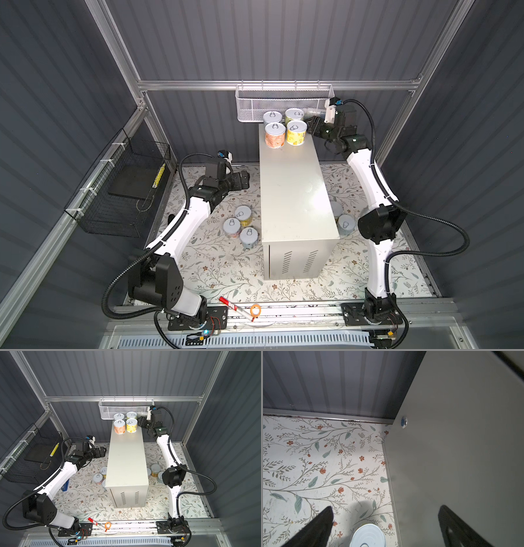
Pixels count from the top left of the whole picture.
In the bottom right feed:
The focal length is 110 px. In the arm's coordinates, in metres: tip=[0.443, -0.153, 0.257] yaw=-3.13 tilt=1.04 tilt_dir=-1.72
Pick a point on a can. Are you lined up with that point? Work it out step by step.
Can: pixel (368, 536)
Where the gripper would land if lowered straight down: (361, 519)
Offset right in the image ≈ 0.013 m
Offset up in the image ≈ -0.030 m
Image right, in the arm's axes = (cos(yaw), sin(yaw)) = (cos(-3.13), sin(-3.13)) = (-1.000, -0.012)
Image up, in the arm's axes = (-sin(yaw), cos(yaw)) = (0.012, -1.000)
Move = offset right * image right + offset up * image up = 0.013 * (-1.000, -0.012) + (-0.030) * (0.012, -1.000) = (-0.013, 0.030) m
Target = tip + move = (0.443, -0.153) + (-0.013, 0.030) = (0.430, -0.123) m
Distance to move = sqrt((-0.013)^2 + 0.030^2) = 0.033 m
Lined up (within 0.02 m)? 0.033 >= 0.02, so no
